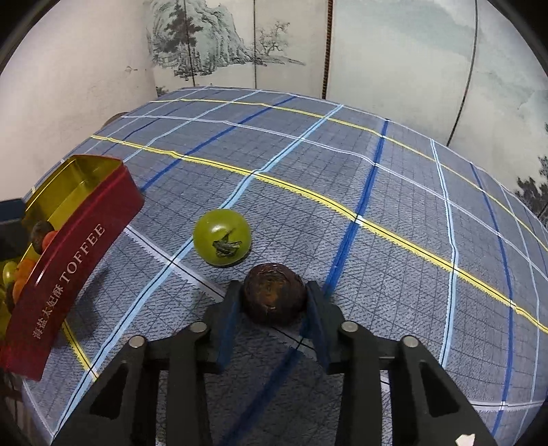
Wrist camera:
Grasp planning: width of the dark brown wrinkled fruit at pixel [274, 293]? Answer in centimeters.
3.3
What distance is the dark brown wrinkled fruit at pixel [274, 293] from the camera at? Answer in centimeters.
10.5
